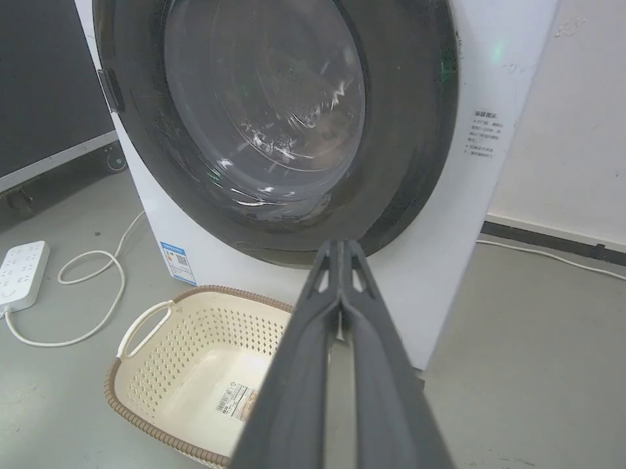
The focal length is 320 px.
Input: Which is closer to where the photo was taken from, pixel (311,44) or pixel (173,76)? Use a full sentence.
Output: In this photo, of pixel (311,44) and pixel (173,76), the one closer to the camera is pixel (311,44).
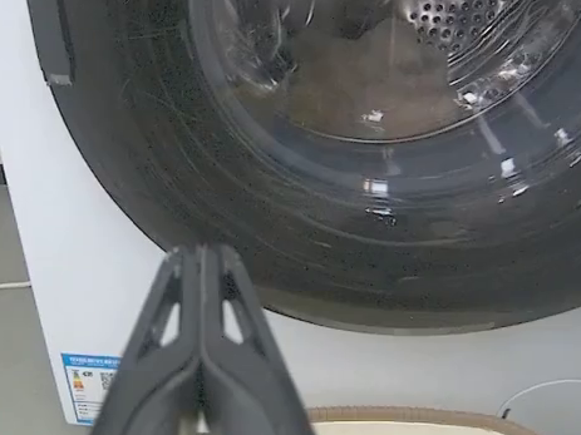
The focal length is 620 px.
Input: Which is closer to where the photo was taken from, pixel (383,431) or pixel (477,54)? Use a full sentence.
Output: In this photo, of pixel (383,431) and pixel (477,54), the one closer to the camera is pixel (477,54).
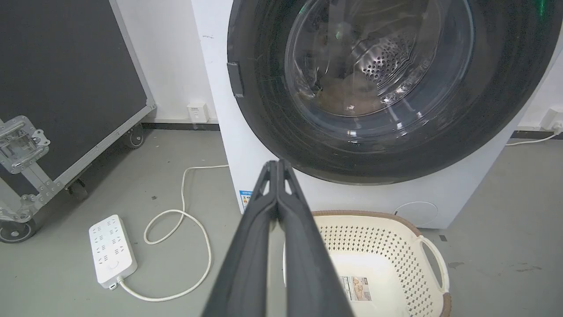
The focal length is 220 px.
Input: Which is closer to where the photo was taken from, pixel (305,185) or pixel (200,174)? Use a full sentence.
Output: In this photo, of pixel (305,185) and pixel (200,174), the one closer to the camera is pixel (305,185).
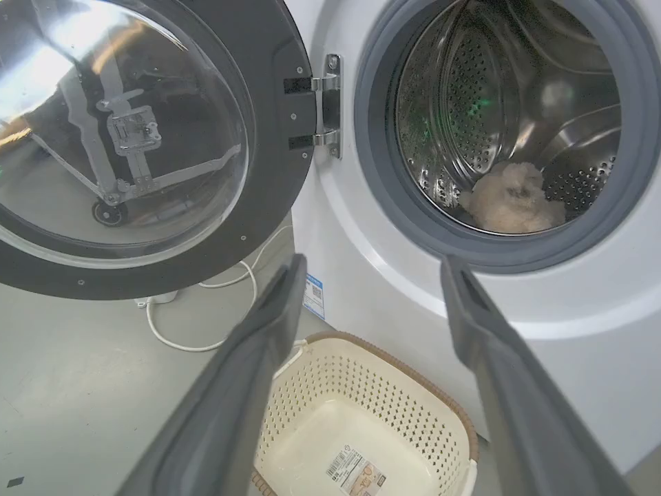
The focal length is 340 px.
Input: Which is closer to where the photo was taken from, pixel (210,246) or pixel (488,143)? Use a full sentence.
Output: In this photo, of pixel (210,246) and pixel (488,143), the one closer to the camera is pixel (210,246).
